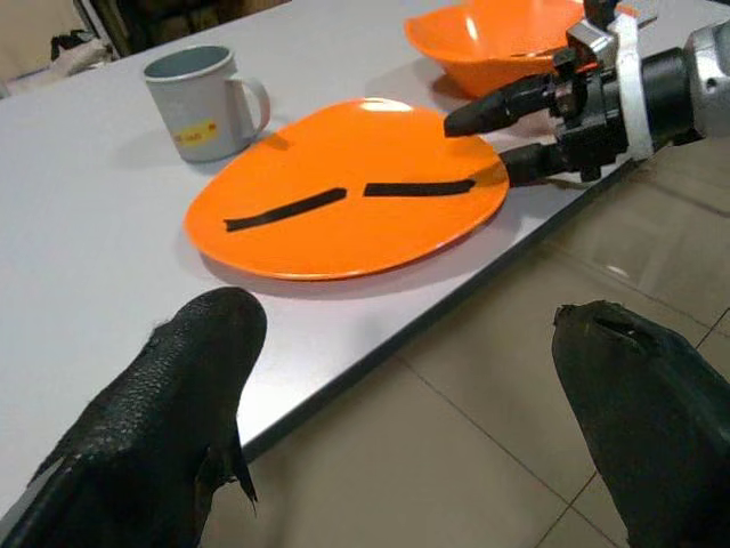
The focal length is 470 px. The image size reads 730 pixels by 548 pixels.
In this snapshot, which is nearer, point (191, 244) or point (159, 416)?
point (159, 416)

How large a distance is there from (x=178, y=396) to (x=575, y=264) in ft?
3.863

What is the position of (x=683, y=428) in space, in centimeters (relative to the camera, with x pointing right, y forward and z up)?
(4.2, 6.2, -2.0)

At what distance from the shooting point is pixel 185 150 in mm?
405

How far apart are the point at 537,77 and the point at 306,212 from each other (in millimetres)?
168

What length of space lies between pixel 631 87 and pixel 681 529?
0.234 meters

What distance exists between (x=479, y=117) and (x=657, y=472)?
0.834 ft

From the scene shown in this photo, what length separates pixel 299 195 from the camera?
1.132 feet

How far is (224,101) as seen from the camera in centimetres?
38.1

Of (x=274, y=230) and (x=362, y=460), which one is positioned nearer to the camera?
(x=274, y=230)

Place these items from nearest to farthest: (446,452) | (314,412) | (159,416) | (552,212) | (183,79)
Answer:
(159,416) < (314,412) < (552,212) < (183,79) < (446,452)

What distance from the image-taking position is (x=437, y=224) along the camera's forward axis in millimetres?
294

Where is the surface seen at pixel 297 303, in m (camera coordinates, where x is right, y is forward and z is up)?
(-0.042, 0.269, -0.015)

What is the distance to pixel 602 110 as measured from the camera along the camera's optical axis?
0.808 ft

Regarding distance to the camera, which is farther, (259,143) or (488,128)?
(259,143)

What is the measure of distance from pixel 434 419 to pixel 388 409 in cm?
8.9

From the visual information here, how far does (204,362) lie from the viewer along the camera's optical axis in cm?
7.1

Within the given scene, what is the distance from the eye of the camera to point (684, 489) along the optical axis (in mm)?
64

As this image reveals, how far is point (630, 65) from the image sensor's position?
236 millimetres

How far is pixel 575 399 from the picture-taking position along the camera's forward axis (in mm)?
92

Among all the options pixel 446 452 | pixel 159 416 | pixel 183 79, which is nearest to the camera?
pixel 159 416

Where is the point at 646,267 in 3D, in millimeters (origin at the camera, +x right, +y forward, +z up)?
(657, 1113, 23)
